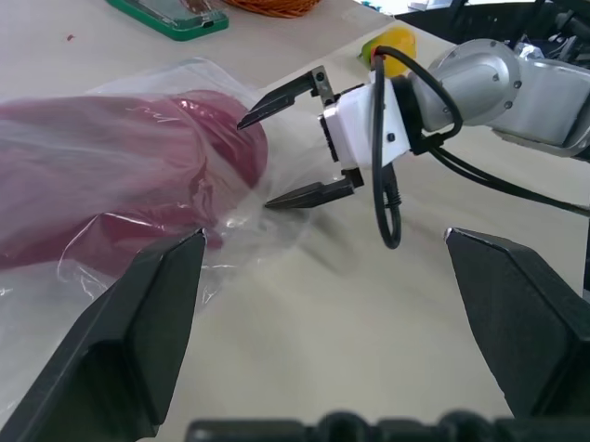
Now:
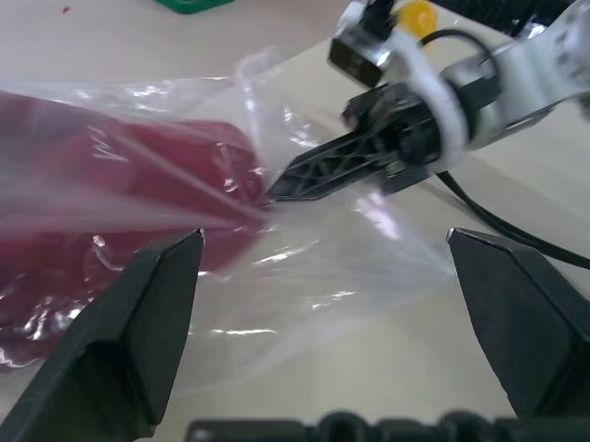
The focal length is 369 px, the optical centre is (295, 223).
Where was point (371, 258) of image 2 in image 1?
[350, 265]
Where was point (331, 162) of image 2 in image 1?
moved
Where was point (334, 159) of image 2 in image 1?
moved
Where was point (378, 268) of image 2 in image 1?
[357, 274]
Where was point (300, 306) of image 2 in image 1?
[283, 308]
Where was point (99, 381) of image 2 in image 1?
on the gripper
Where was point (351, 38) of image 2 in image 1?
moved
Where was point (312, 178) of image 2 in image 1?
moved
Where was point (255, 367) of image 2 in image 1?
[240, 363]
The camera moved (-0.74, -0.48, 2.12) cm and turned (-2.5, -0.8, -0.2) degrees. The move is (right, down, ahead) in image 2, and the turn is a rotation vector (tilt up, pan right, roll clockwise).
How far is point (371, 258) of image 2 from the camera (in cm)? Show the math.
In image 1: (350, 265)
Lens distortion: small
Without the rotation = (350, 265) rotated by (2.5, 0.8, 0.2) degrees = (355, 249)
Disparity in x = 355 - 371 = -16 px
Pixels from centre = 355 - 295 = 60 px
Depth = (focal length * move right - pixels from centre * move ahead) / disparity = (369 * (-0.74) - 60 * 2.12) / (-16) = (-273.06 - 127.2) / (-16) = -400.26 / (-16) = 25.0 cm
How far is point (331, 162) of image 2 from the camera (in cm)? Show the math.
In image 1: it moved, so can't triangulate
Estimated depth ~ 22.0 cm
